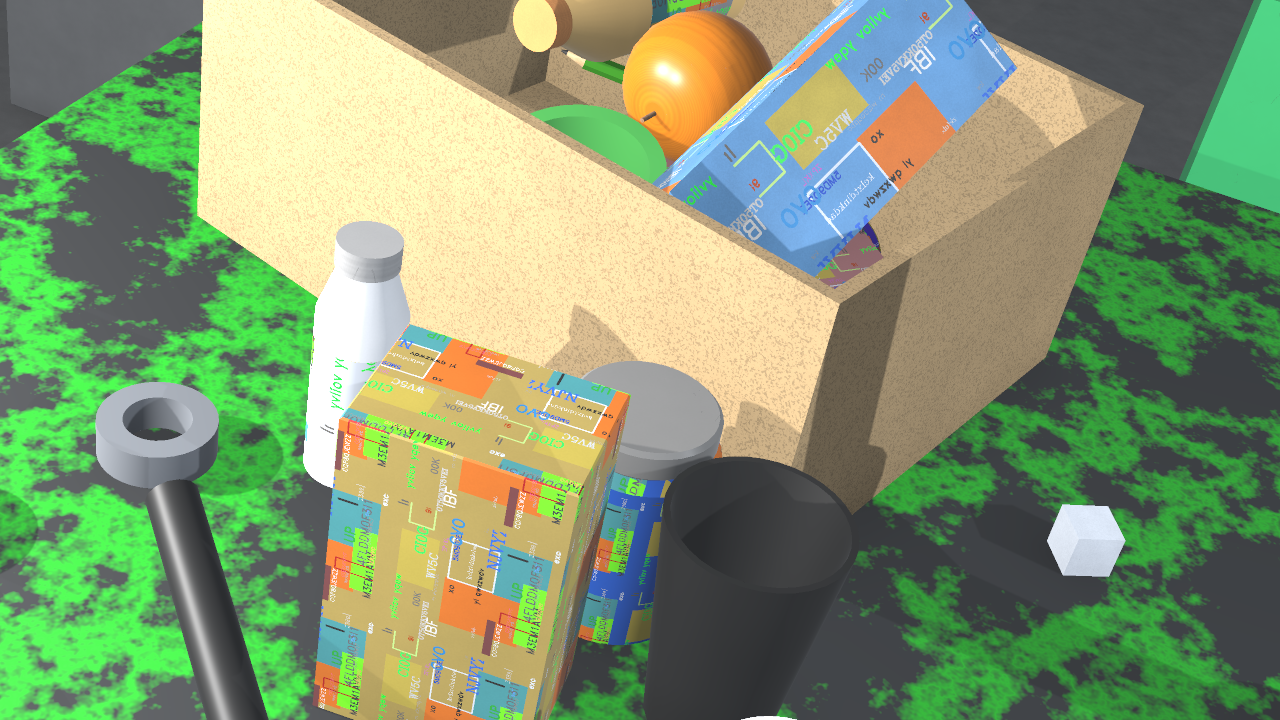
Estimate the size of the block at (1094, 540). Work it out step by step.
Actual span ≈ 3.9 cm
Edges: (1047, 539), (1124, 542)
Span in the image = √((1124 - 1047)² + (542 - 539)²) = 77 px
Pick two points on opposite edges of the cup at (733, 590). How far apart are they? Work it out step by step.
Actual span ≈ 7.2 cm
Edges: (655, 583), (834, 601)
Span in the image = √((834 - 655)² + (601 - 583)²) = 180 px
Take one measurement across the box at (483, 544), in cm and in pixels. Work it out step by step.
Actual span ≈ 10.8 cm
Edges: (331, 511), (592, 568)
Span in the image = √((592 - 331)² + (568 - 511)²) = 267 px
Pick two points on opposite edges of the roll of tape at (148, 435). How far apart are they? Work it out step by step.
Actual span ≈ 5.4 cm
Edges: (96, 435), (217, 435)
Span in the image = 217 - 96 = 121 px
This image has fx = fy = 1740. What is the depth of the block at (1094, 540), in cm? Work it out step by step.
Distance from the camera = focal length × actual span / span in the image = 1740 × 3.9 / 77 = 88.1 cm
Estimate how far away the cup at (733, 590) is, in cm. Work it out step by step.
Distance from the camera = focal length × actual span / span in the image = 1740 × 7.2 / 180 = 69.6 cm
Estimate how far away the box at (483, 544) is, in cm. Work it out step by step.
Distance from the camera = focal length × actual span / span in the image = 1740 × 10.8 / 267 = 70.4 cm
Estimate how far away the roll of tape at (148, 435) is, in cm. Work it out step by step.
Distance from the camera = focal length × actual span / span in the image = 1740 × 5.4 / 121 = 77.7 cm
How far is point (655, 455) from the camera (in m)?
0.712
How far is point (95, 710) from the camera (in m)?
0.701
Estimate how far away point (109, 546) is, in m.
0.774
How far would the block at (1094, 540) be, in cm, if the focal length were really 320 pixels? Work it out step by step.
Distance from the camera = focal length × actual span / span in the image = 320 × 3.9 / 77 = 16.2 cm
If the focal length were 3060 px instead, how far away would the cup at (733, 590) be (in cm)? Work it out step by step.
Distance from the camera = focal length × actual span / span in the image = 3060 × 7.2 / 180 = 122.4 cm
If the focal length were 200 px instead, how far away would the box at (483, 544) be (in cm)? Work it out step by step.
Distance from the camera = focal length × actual span / span in the image = 200 × 10.8 / 267 = 8.1 cm
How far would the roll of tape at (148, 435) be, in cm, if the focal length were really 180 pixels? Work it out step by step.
Distance from the camera = focal length × actual span / span in the image = 180 × 5.4 / 121 = 8.0 cm
